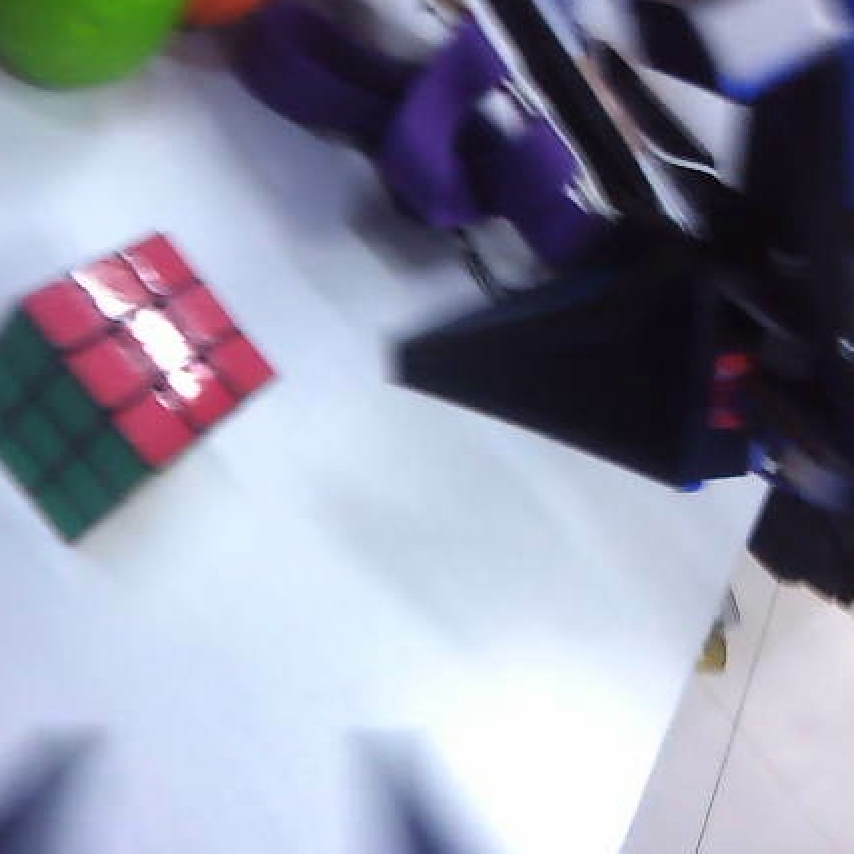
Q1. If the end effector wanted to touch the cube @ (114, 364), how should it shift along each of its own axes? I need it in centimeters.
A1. Move the gripper 4.5 cm left, 3.2 cm down and 14.3 cm forward.

